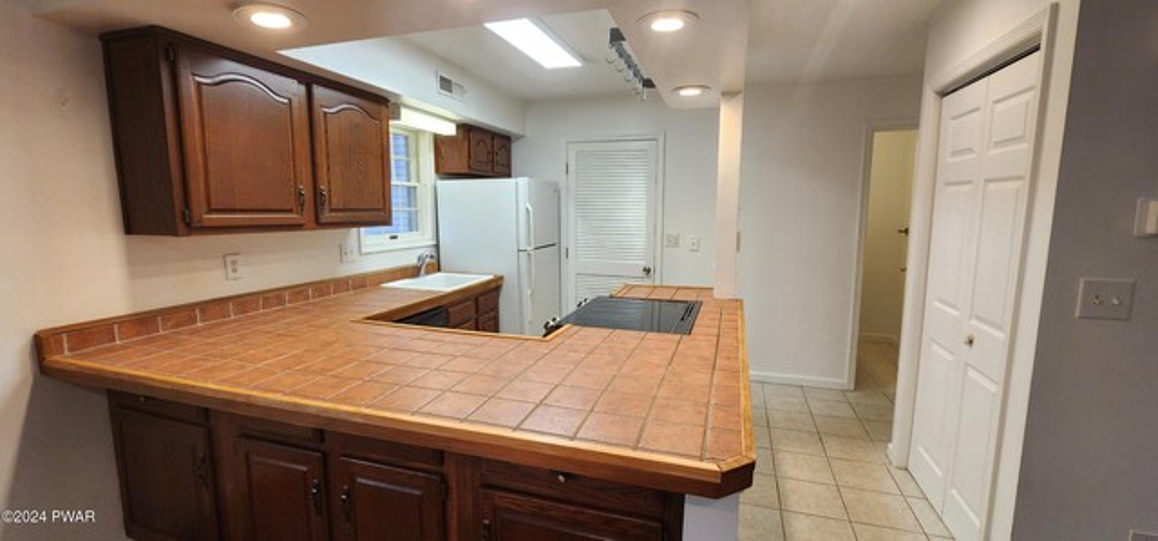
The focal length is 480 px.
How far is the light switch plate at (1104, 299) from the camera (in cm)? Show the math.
Edges: (1077, 298), (1133, 298)
True size ≈ 16.2 cm
Size in the image = 1133 − 1077 = 56 px
Distance = focal length × true size / size in the image = 480 × 16.2 / 56 = 138.9 cm
